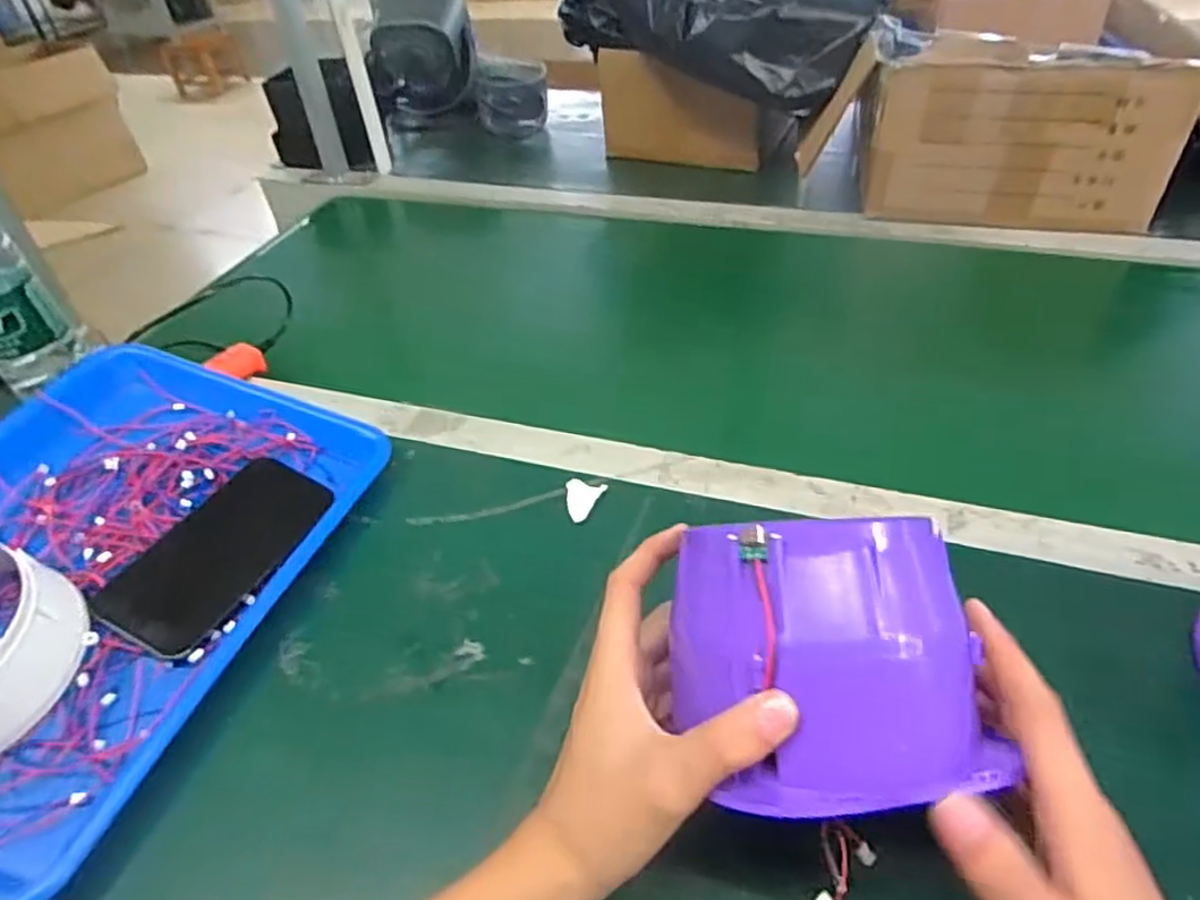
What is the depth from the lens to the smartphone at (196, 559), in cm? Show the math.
Edges: (126, 640), (307, 475)
Actual span parallel to the image plane ≈ 16.1 cm
Span in pixels = √((307 - 126)² + (640 - 475)²) = 245 px
Focal length ≈ 710 px
Depth = focal length · actual span / span in pixels = 710 · 16.1 / 245 = 46.7 cm
